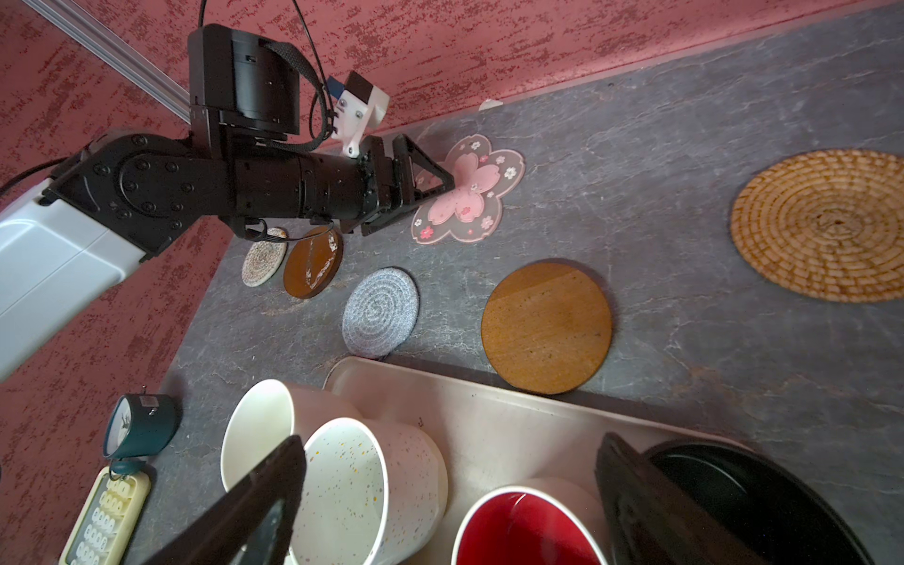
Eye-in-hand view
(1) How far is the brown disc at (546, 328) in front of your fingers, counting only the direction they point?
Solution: ~162 mm
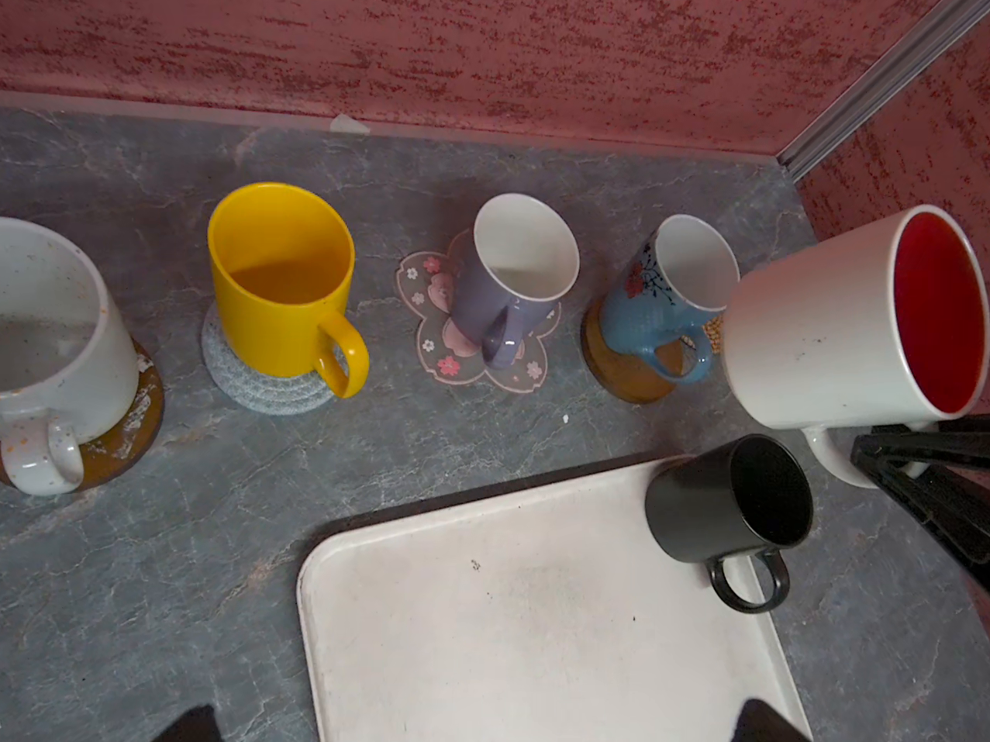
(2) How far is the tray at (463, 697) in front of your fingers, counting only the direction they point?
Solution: ~185 mm
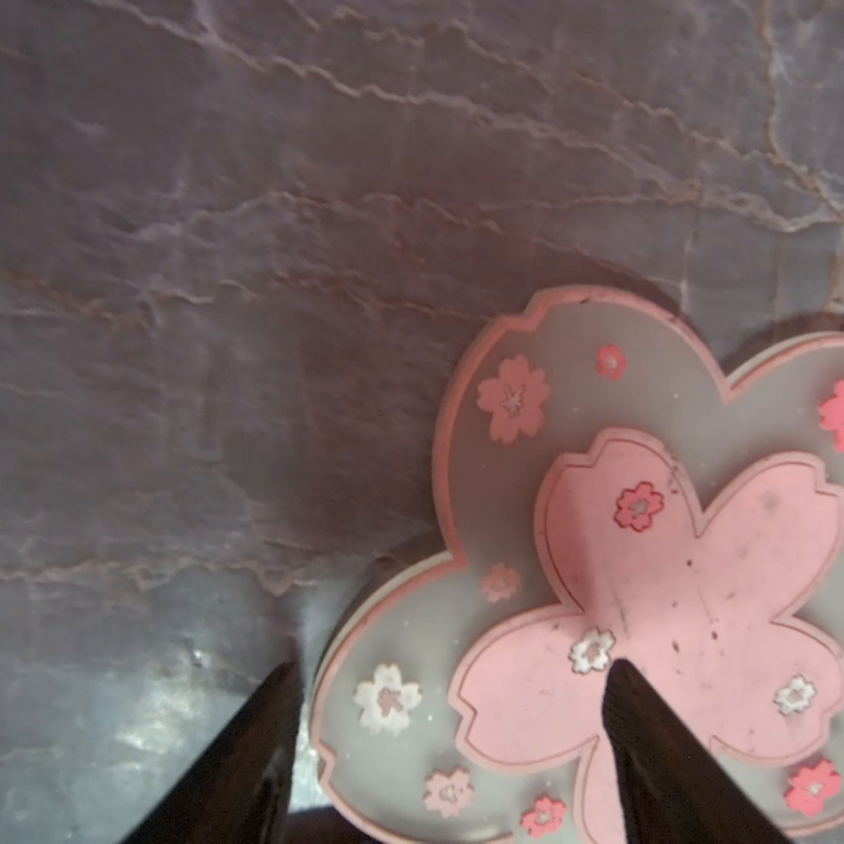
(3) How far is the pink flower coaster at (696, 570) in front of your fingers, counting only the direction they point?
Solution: ~20 mm
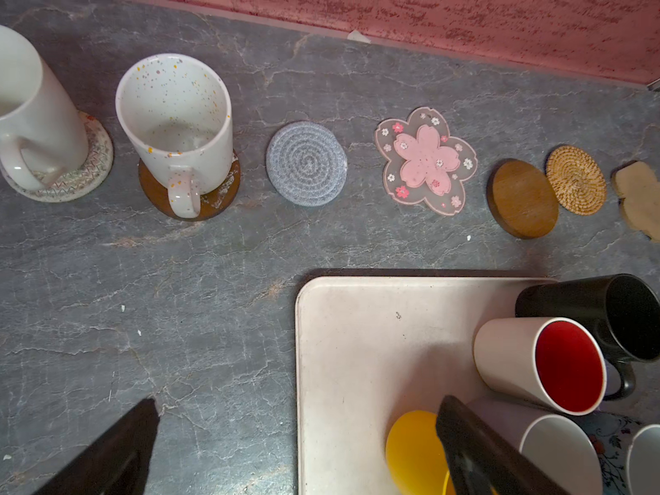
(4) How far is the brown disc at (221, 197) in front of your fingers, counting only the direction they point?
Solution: ~252 mm
